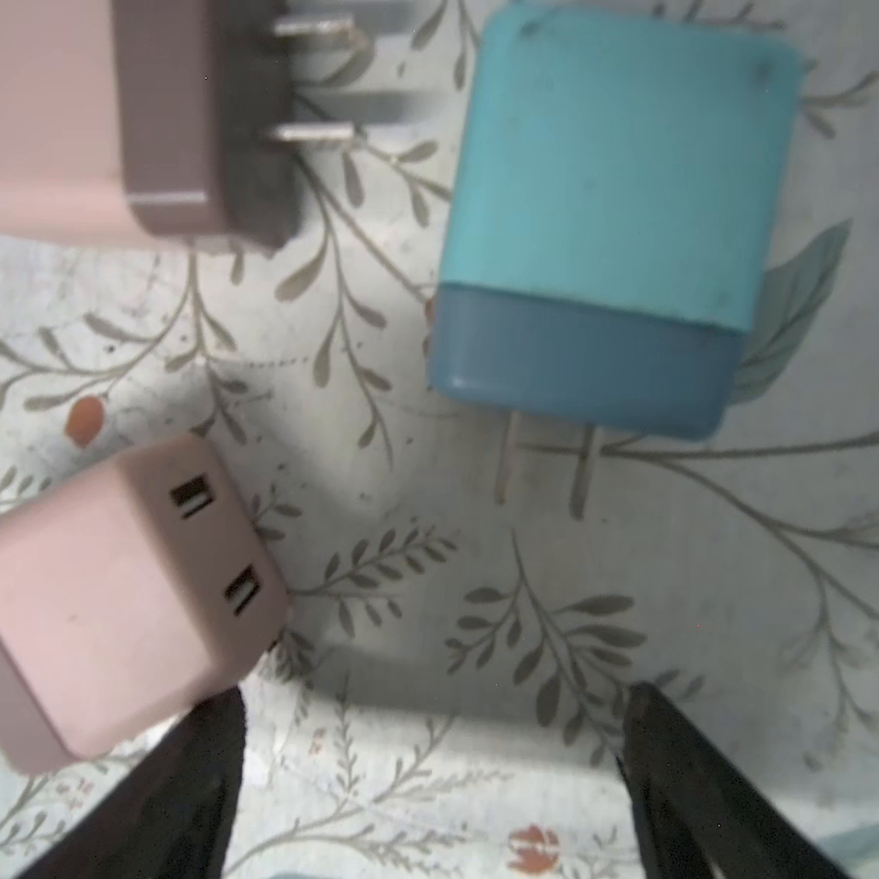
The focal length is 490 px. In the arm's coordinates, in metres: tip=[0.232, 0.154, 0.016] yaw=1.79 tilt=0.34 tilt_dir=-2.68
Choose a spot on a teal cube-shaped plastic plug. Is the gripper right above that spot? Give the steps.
Teal cube-shaped plastic plug: pixel (609, 213)
Spot straight below the gripper: (444, 683)
Offset right in the picture ≈ 0.023 m
Offset up in the picture ≈ 0.080 m
Picture right, in the arm's axes = (cos(yaw), sin(yaw)) = (cos(1.79), sin(1.79)) = (-0.217, 0.976)
Picture up, in the arm's axes = (-sin(yaw), cos(yaw)) = (-0.976, -0.217)
Move = offset right × picture right + offset up × picture up = 0.023 × (-0.217, 0.976) + 0.080 × (-0.976, -0.217) = (-0.083, 0.005) m
New position = tip + move = (0.232, 0.154) + (-0.083, 0.005) = (0.149, 0.159) m
Length of the move = √((-0.083)² + 0.005²) = 0.083 m
Lined up (within 0.02 m)? 0.083 ≥ 0.02, so no
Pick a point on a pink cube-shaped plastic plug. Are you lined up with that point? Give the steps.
Pink cube-shaped plastic plug: pixel (93, 601)
Spot straight below the gripper: (444, 683)
Offset right in the picture ≈ -0.055 m
Offset up in the picture ≈ 0.026 m
Picture right, in the arm's axes = (cos(yaw), sin(yaw)) = (cos(1.79), sin(1.79)) = (-0.217, 0.976)
Picture up, in the arm's axes = (-sin(yaw), cos(yaw)) = (-0.976, -0.217)
Move = offset right × picture right + offset up × picture up = -0.055 × (-0.217, 0.976) + 0.026 × (-0.976, -0.217) = (-0.013, -0.059) m
New position = tip + move = (0.232, 0.154) + (-0.013, -0.059) = (0.219, 0.095) m
Length of the move = √((-0.013)² + (-0.059)²) = 0.060 m
Lined up (within 0.02 m)? 0.060 ≥ 0.02, so no
